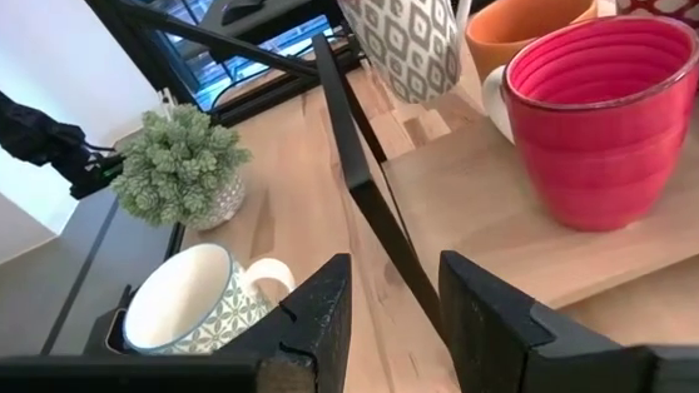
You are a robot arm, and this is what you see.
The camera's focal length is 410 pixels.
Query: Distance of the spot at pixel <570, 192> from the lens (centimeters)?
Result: 22.6 centimeters
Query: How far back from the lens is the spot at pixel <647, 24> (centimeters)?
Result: 21.1 centimeters
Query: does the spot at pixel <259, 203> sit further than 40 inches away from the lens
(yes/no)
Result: no
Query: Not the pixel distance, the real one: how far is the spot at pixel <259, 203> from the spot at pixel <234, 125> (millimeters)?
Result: 265 millimeters
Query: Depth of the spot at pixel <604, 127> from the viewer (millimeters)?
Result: 187 millimeters
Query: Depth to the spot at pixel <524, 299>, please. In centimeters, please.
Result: 7.6 centimeters
